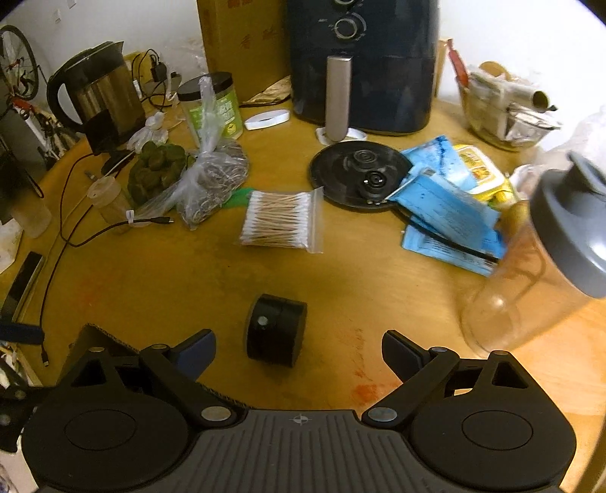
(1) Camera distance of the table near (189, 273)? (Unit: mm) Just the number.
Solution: 271
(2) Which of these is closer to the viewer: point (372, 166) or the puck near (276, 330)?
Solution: puck near (276, 330)
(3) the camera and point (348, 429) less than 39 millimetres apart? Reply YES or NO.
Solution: NO
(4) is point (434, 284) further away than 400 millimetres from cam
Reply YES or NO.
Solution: NO
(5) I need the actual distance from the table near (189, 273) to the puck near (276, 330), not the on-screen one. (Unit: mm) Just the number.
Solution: 132
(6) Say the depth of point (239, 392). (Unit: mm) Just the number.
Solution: 202
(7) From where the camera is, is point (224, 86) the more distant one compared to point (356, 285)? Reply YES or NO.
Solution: YES
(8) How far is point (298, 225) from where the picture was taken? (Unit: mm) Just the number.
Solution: 272
